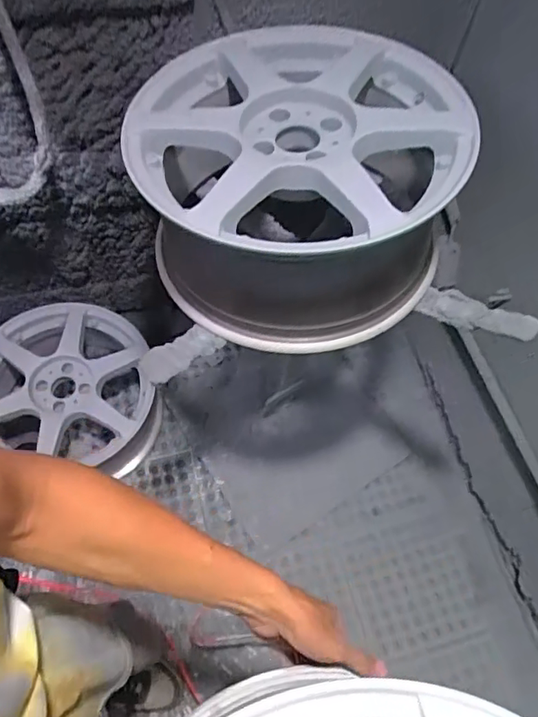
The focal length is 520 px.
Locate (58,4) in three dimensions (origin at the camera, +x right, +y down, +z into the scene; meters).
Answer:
(-0.329, -0.552, 0.809)

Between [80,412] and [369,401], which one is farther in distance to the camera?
[369,401]

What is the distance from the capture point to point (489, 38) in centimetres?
111.0

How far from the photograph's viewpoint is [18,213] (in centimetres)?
105.1

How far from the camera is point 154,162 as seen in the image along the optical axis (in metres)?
0.68

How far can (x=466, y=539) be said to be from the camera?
4.502 ft

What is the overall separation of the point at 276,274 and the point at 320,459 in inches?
35.60

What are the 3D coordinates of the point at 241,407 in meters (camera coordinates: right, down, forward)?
(-0.084, 0.151, 1.596)

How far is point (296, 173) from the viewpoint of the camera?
621 millimetres

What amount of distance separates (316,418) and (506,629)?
71.2 cm

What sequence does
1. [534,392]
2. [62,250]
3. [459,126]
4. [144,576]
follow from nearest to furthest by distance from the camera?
[144,576] → [459,126] → [534,392] → [62,250]

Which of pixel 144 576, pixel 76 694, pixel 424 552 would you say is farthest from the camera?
pixel 424 552

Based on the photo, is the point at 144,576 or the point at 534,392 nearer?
the point at 144,576

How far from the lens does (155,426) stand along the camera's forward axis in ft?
4.37

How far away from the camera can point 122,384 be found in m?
1.48

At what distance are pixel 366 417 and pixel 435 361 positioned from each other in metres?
0.27

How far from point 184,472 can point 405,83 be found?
1.06 m

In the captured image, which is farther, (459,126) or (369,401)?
(369,401)

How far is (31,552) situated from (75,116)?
0.83 metres

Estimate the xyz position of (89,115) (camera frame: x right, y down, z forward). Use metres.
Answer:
(-0.327, -0.442, 0.947)

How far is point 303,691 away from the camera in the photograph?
0.33 meters

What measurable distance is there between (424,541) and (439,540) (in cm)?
4.2

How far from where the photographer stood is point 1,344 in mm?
1300
